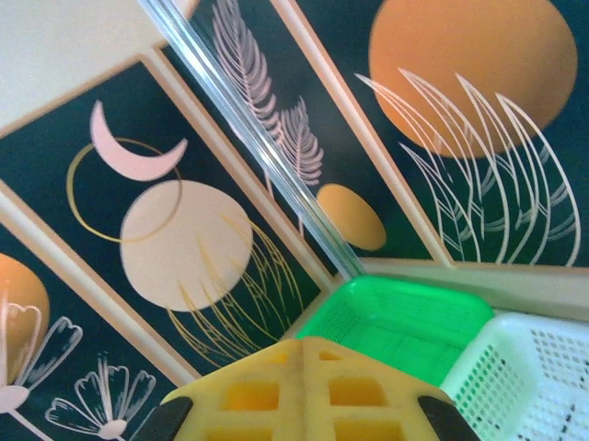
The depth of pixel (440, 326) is 658 millimeters.
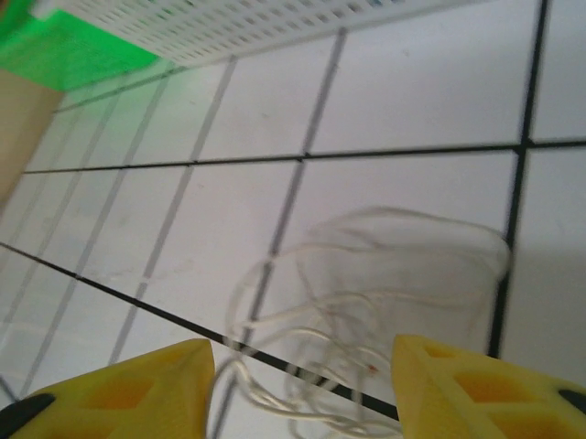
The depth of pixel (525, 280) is 113 millimeters.
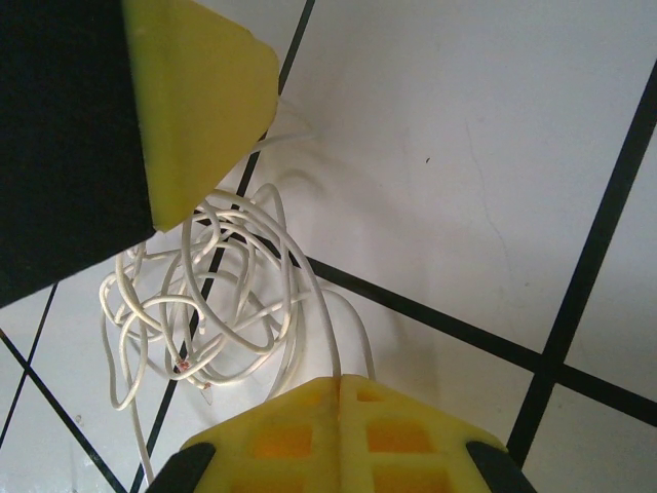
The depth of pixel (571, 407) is 77 millimeters.
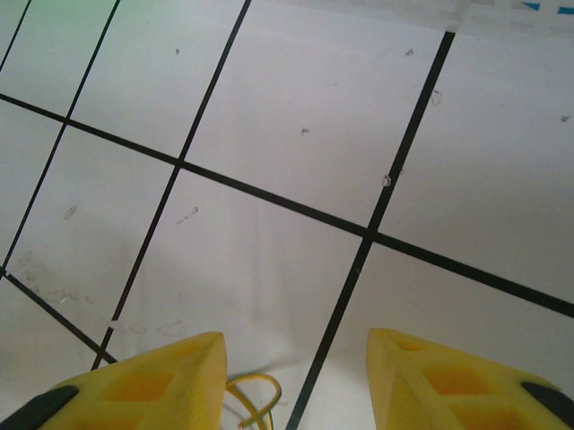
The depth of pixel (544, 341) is 104 millimeters.
